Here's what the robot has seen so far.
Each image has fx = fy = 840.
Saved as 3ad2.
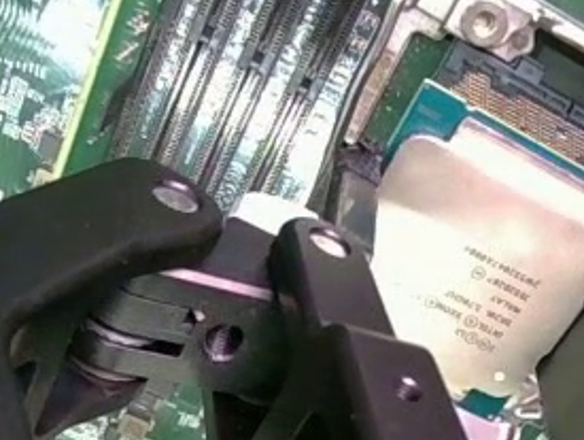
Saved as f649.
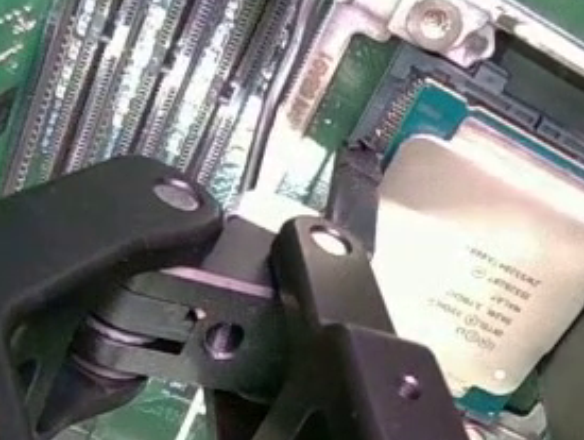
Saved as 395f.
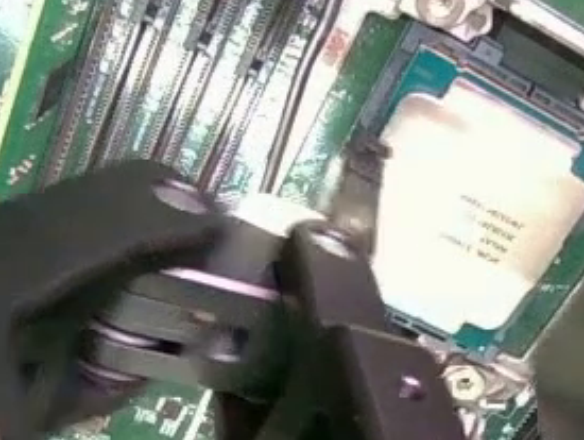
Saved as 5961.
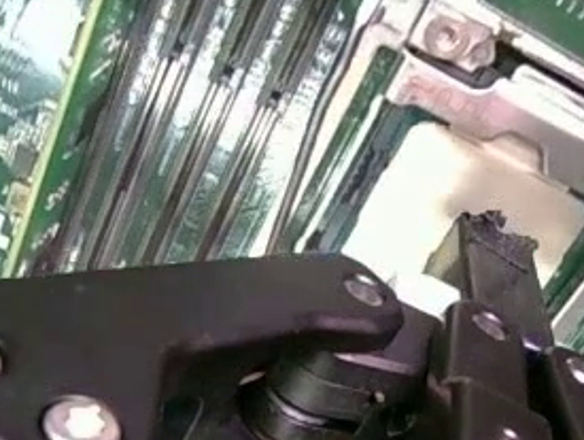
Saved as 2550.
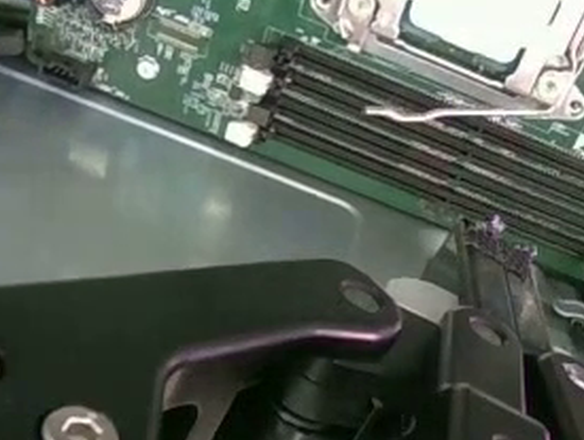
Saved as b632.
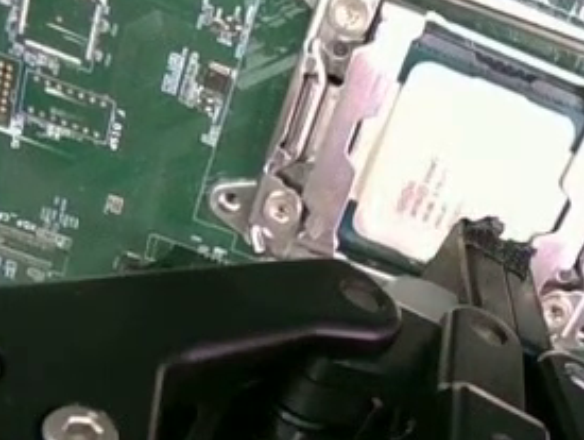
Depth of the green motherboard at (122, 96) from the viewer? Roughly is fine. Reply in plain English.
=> That's 20 cm.
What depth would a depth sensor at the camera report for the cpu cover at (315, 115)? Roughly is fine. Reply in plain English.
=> The depth is 19 cm.
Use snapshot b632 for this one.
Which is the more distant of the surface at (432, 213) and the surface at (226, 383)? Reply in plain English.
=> The surface at (432, 213) is further away.
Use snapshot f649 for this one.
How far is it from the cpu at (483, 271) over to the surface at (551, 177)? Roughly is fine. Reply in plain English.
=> Approximately 2 cm.
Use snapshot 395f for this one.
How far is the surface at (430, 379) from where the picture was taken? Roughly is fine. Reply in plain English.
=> Looks like 9 cm.
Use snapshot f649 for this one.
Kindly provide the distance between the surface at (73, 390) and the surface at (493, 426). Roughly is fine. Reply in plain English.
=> Somewhere around 9 cm.
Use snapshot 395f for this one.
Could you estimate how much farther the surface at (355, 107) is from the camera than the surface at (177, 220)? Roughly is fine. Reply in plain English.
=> It's 6 cm farther away.
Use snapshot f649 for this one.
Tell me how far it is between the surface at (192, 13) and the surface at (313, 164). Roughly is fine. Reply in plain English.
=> Best guess: 3 cm.
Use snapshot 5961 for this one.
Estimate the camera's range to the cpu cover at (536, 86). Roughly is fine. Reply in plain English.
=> The camera is 16 cm from the cpu cover at (536, 86).
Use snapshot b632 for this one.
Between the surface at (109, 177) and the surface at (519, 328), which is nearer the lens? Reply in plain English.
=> The nearer one is the surface at (519, 328).
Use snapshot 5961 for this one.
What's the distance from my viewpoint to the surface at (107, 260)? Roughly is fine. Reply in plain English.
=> Roughly 19 cm.
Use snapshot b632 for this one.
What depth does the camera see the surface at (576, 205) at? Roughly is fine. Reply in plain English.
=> Depth: 19 cm.
